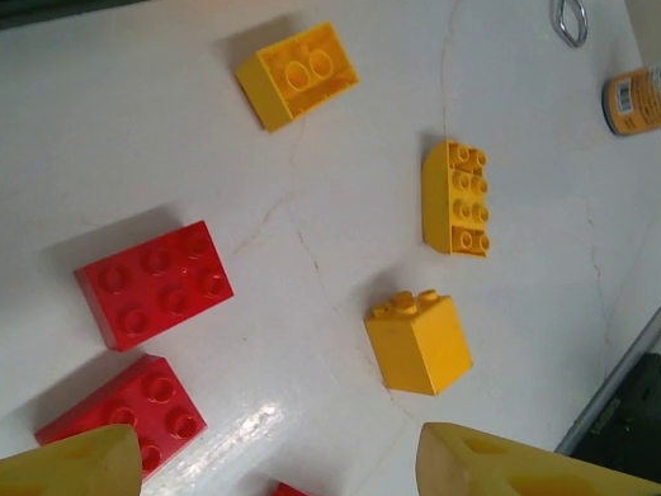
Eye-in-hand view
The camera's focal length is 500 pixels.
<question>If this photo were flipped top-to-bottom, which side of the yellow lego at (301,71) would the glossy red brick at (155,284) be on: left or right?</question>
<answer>left</answer>
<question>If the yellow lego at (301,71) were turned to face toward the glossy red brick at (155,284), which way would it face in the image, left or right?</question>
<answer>left</answer>
